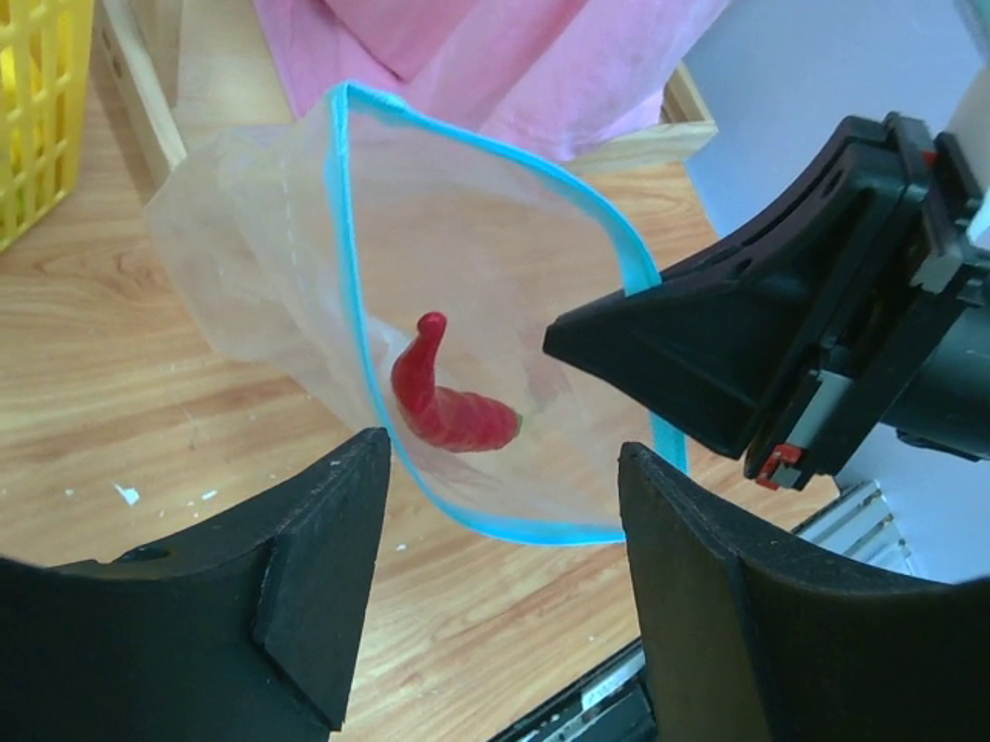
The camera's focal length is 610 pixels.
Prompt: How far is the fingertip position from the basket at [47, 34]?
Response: I'd put it at 27.3 cm.

